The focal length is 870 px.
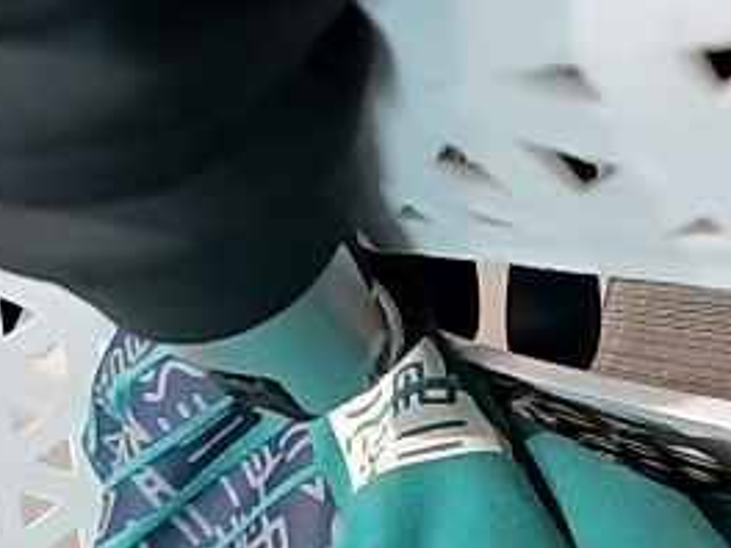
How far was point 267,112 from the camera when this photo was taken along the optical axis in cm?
6.9

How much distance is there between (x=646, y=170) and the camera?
0.244ft

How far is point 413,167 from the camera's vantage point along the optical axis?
8.8cm

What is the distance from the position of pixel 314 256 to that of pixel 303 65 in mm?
21

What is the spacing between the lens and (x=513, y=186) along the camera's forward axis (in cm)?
8.5

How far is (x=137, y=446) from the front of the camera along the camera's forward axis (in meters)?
0.14

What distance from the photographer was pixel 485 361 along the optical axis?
107 mm

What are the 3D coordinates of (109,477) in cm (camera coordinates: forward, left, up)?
(14.7, 4.1, -3.3)

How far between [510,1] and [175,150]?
0.03 m

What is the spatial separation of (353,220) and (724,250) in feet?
0.12

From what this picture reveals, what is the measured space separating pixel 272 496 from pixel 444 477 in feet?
0.10

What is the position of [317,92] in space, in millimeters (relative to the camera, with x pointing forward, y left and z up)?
(72, 4, 15)

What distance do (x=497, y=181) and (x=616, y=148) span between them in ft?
0.05

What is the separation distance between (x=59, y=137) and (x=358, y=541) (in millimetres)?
60

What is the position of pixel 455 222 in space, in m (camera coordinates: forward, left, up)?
(0.094, -0.010, 0.006)

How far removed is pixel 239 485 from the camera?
127mm

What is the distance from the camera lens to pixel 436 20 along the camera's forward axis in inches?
2.89

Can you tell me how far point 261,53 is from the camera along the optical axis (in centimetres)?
6.5
